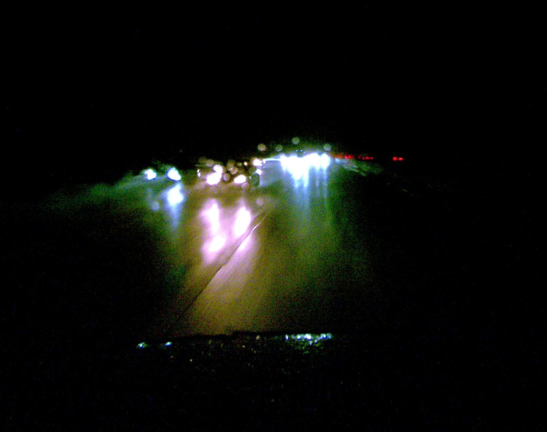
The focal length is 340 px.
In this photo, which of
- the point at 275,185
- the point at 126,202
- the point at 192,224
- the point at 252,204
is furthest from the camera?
the point at 275,185

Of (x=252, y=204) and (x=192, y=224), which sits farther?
(x=252, y=204)

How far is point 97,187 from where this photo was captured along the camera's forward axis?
928 inches

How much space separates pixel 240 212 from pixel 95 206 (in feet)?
20.5

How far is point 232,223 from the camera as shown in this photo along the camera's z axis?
9041 mm

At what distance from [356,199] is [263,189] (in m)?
6.03

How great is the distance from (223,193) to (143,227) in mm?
5700

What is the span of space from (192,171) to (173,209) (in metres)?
12.2

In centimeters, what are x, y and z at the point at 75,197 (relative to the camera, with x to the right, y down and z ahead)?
(-920, -98, 1750)

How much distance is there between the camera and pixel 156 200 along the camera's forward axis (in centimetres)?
1454

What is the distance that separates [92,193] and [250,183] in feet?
30.0

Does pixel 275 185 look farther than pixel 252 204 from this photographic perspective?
Yes

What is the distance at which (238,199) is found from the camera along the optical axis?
14.2 meters

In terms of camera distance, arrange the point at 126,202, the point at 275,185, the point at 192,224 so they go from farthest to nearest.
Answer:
the point at 275,185 > the point at 126,202 > the point at 192,224

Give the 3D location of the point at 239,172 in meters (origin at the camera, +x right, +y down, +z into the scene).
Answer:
(-1.45, -1.83, 14.66)

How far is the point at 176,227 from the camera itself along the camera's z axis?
350 inches

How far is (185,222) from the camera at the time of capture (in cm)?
944

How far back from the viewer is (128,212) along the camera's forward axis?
1171 centimetres

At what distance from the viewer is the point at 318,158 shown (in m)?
71.8

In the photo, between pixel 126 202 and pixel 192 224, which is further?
pixel 126 202

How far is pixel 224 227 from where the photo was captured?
28.1ft

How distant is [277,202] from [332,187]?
186 inches

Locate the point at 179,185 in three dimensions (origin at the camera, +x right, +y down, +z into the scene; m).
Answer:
(-5.67, -1.96, 21.90)
